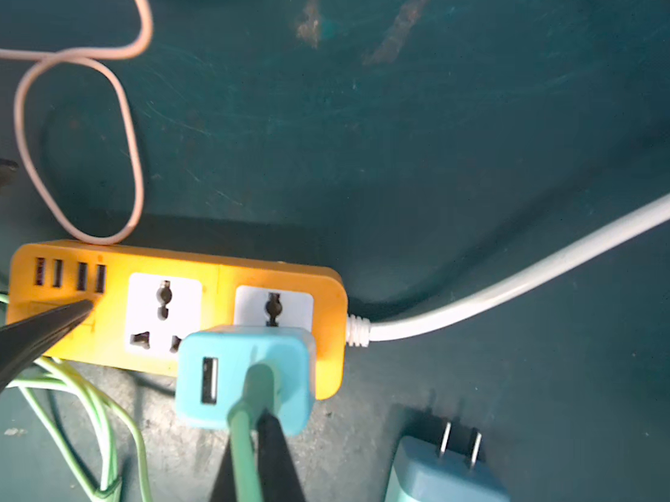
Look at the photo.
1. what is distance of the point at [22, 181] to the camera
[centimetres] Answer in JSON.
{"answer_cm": 19.5}
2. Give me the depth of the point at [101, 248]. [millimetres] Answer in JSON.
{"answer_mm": 184}
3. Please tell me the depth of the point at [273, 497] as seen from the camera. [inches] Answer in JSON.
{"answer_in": 2.8}
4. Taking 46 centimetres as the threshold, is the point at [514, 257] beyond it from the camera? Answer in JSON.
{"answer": false}
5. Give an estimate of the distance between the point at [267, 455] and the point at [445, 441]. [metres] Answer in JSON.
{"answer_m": 0.151}
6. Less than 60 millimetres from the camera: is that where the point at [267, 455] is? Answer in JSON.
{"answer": false}
